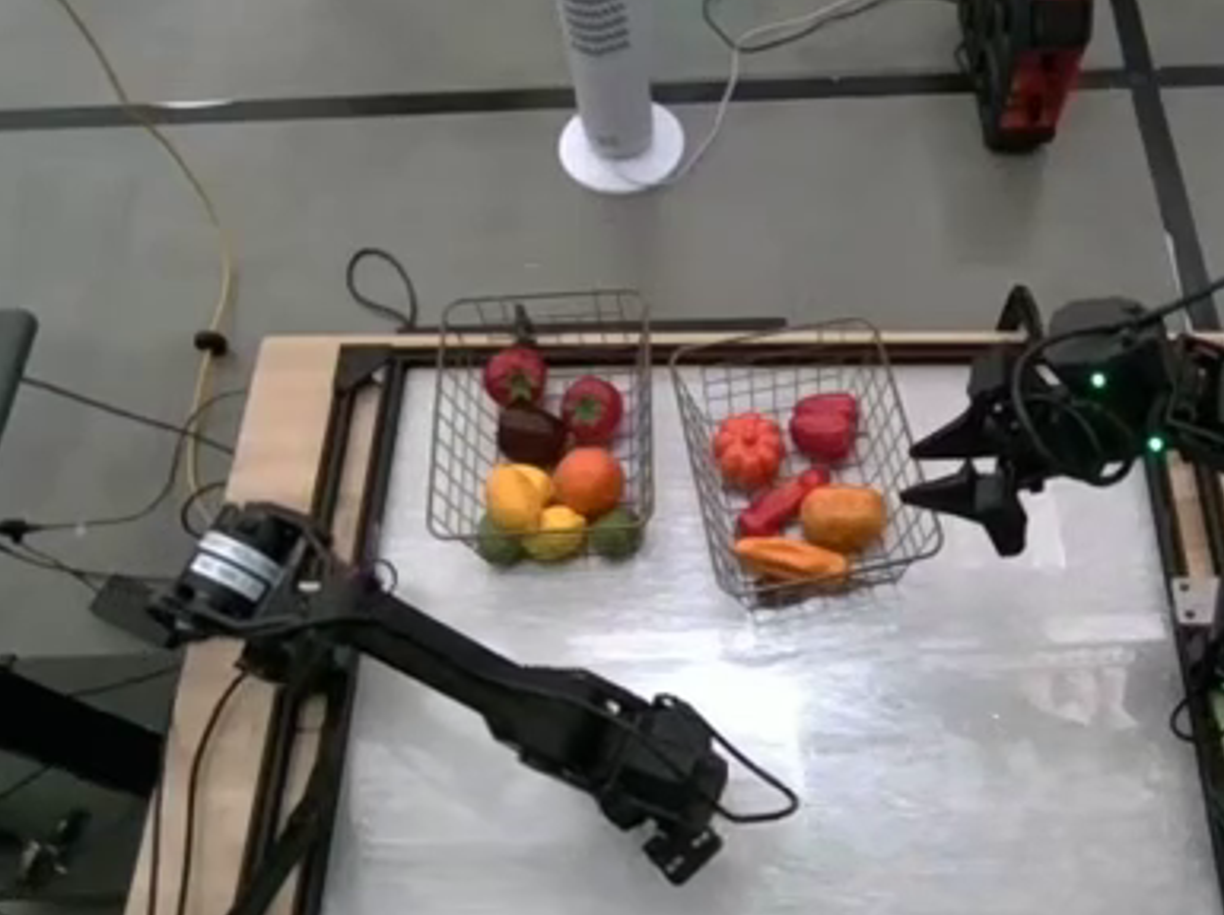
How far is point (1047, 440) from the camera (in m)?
0.738
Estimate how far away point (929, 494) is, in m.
0.776
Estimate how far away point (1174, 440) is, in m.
0.675
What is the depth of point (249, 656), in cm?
88.5
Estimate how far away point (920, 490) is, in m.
0.785
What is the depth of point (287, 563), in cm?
69.7
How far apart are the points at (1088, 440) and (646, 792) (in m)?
0.420
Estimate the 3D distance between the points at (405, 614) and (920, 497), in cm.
38.7
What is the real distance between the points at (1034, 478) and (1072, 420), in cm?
5.6
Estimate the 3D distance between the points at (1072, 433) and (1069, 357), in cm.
8.1
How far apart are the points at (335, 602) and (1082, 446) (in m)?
0.524
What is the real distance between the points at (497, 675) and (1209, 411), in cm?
52.2
